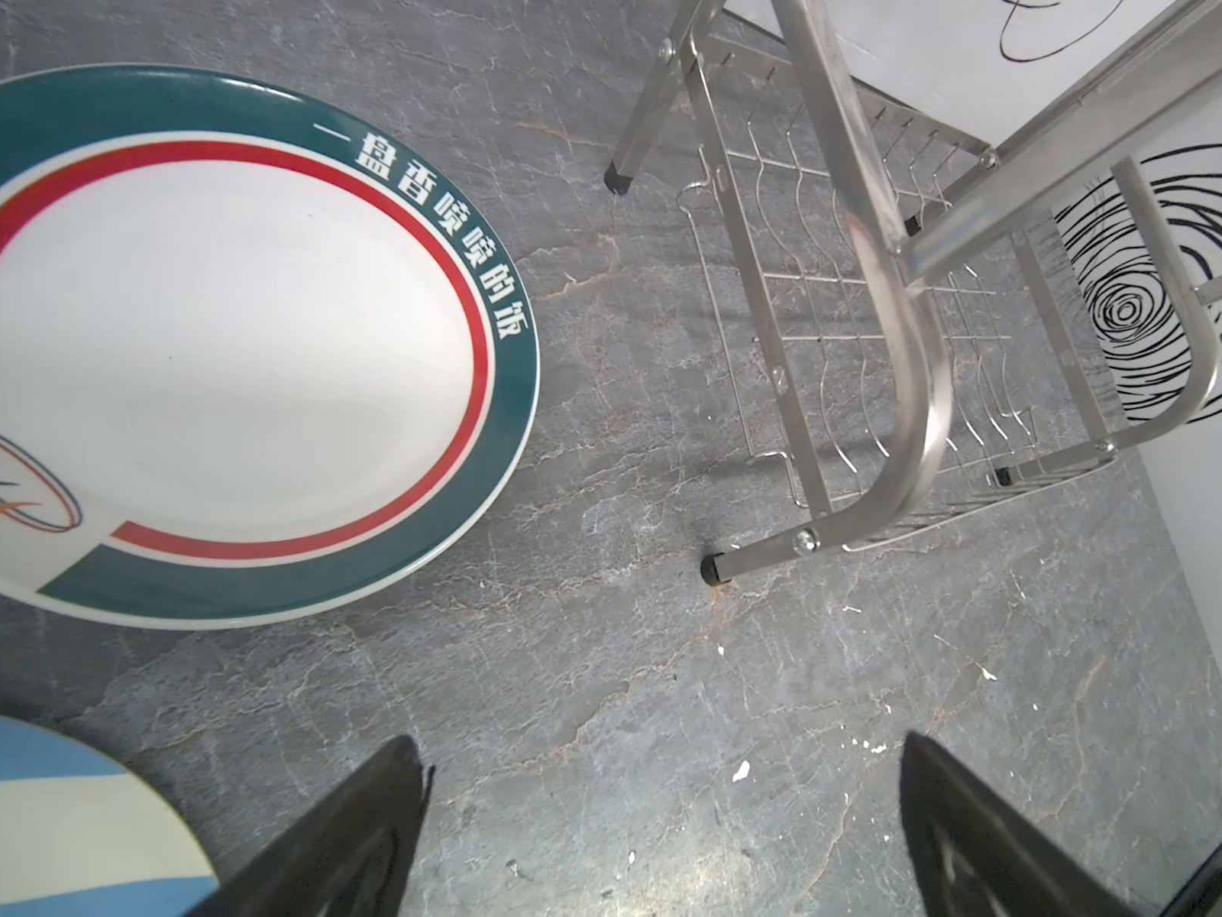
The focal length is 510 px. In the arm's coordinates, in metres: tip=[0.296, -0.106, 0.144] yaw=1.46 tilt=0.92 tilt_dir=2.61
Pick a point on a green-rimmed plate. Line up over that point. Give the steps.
Green-rimmed plate: at (228, 341)
Going straight down, the gripper lands at: (498, 708)
Offset right in the picture ≈ -0.114 m
Offset up in the picture ≈ 0.125 m
Picture right, in the arm's axes = (cos(yaw), sin(yaw)) = (cos(1.46), sin(1.46)) = (0.111, 0.994)
Picture up, in the arm's axes = (-sin(yaw), cos(yaw)) = (-0.994, 0.111)
Move = offset right · picture right + offset up · picture up = -0.114 · (0.111, 0.994) + 0.125 · (-0.994, 0.111) = (-0.137, -0.099) m
Goal = tip + move = (0.296, -0.106) + (-0.137, -0.099) = (0.159, -0.205) m
Length of the move = √((-0.137)² + (-0.099)²) = 0.169 m
Already lined up (within 0.02 m)? 0.169 ≥ 0.02, so no
